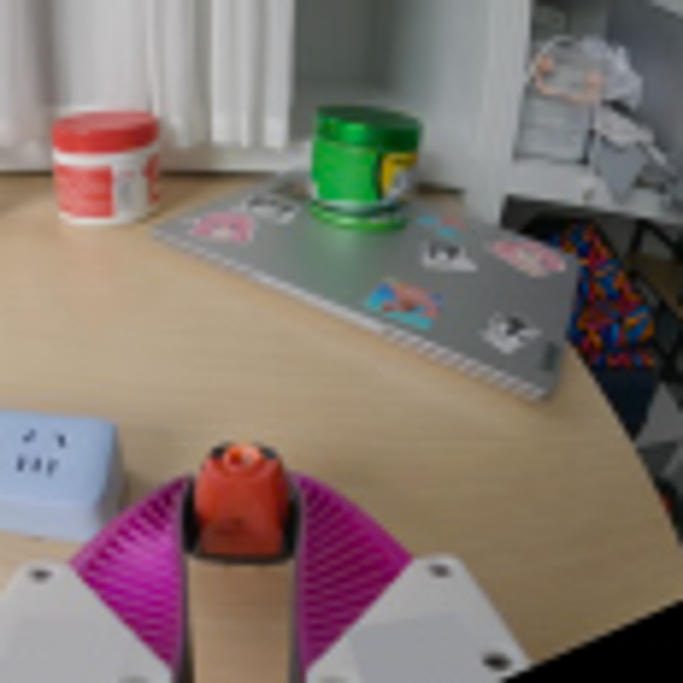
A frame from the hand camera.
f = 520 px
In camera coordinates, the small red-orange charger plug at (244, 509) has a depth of 0.129 m.
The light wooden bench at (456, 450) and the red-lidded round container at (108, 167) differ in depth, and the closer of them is the light wooden bench.
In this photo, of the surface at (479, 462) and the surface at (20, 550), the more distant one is the surface at (479, 462).
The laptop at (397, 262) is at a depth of 0.377 m.
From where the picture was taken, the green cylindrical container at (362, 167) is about 0.385 m away.
